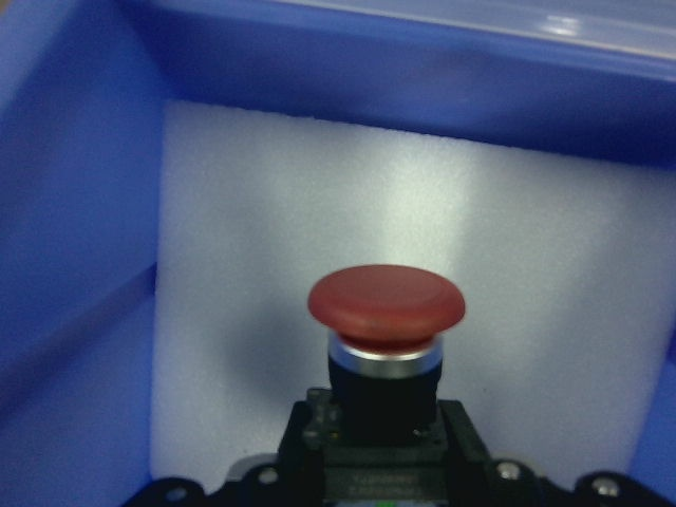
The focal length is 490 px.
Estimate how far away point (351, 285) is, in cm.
13.8
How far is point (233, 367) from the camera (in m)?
0.171
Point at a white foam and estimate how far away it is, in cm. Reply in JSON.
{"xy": [557, 245], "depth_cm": 16.2}
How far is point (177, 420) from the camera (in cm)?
17.5
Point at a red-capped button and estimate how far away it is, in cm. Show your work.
Location: (383, 306)
Opposite edges: (308, 307), (464, 307)
Span in pixels = 464 - 308 = 156 px
Real span: about 4.3 cm
Distance = focal length * real span / span in pixels = 490 * 4.3 / 156 = 13.5 cm
